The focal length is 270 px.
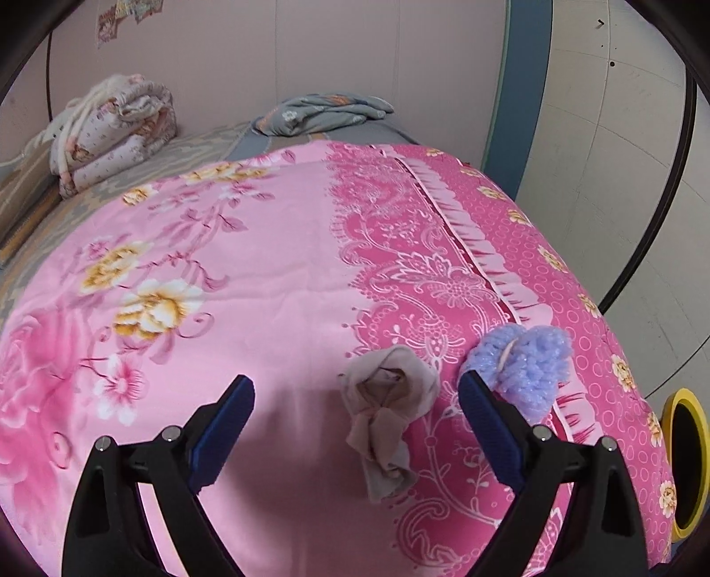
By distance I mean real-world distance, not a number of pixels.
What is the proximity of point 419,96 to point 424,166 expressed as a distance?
1109mm

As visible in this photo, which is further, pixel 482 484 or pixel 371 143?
pixel 371 143

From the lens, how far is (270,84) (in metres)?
1.014

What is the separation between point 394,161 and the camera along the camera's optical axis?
1.436 feet

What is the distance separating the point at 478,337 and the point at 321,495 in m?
0.153

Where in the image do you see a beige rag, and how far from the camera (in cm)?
(386,422), 11.9 cm

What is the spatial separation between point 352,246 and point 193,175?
430 mm

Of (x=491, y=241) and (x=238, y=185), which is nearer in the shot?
(x=491, y=241)

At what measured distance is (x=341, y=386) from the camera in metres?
0.165

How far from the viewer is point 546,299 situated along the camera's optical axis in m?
0.222

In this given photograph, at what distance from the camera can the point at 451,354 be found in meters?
0.182

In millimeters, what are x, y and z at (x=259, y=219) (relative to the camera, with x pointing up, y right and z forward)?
(96, -112, 296)

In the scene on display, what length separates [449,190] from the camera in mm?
372

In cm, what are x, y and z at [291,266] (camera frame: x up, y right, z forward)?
(3.2, -5.7, 24.0)

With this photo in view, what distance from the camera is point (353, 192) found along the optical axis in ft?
1.129

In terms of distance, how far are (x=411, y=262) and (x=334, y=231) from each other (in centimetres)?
8.9

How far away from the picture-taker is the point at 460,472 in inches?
4.97

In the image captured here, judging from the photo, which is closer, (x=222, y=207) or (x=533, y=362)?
(x=533, y=362)
